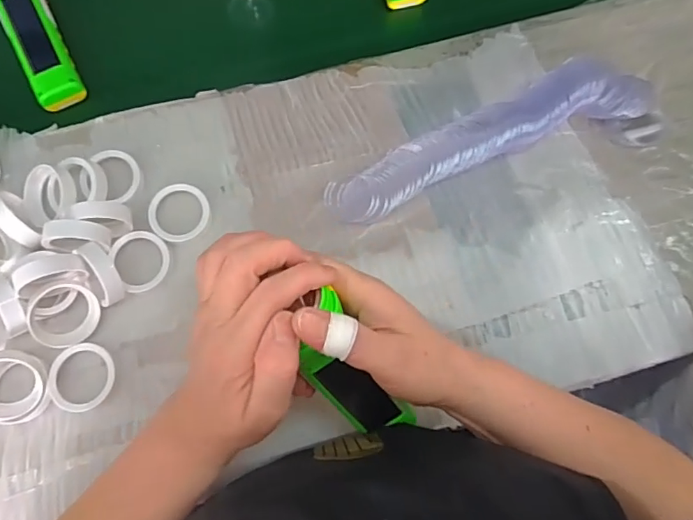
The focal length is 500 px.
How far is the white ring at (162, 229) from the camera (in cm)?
44.7
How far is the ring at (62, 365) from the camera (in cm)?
41.2
